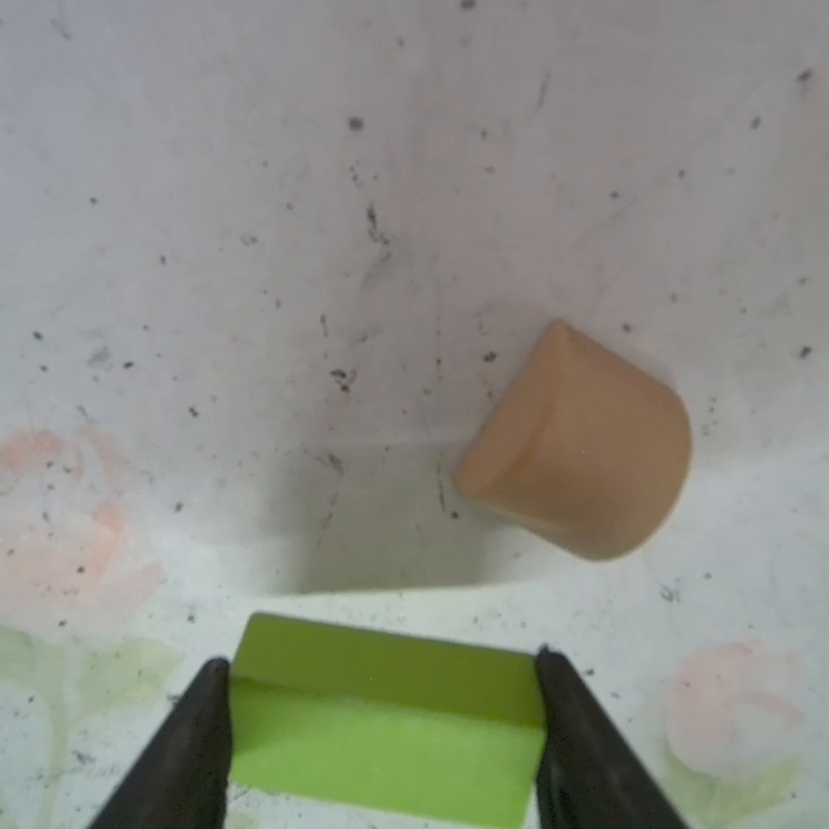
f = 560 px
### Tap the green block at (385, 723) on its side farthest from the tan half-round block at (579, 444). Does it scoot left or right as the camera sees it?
right

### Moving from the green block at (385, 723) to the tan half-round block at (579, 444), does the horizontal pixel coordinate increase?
yes

